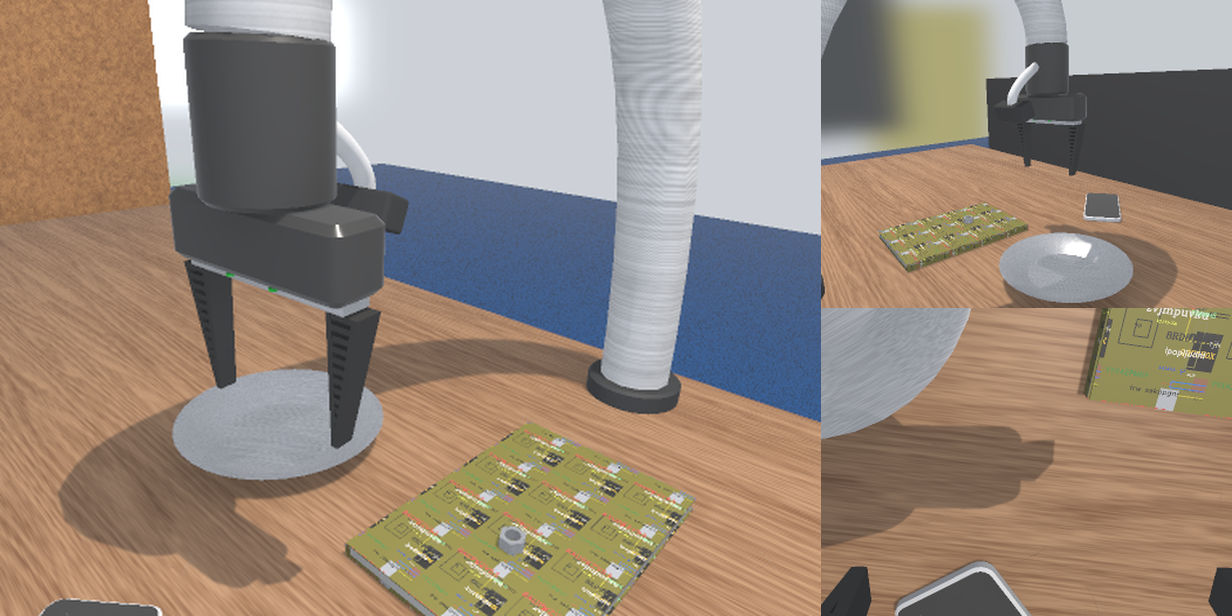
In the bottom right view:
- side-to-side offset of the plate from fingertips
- 3.5 in left
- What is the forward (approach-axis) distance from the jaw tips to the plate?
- 4.2 in
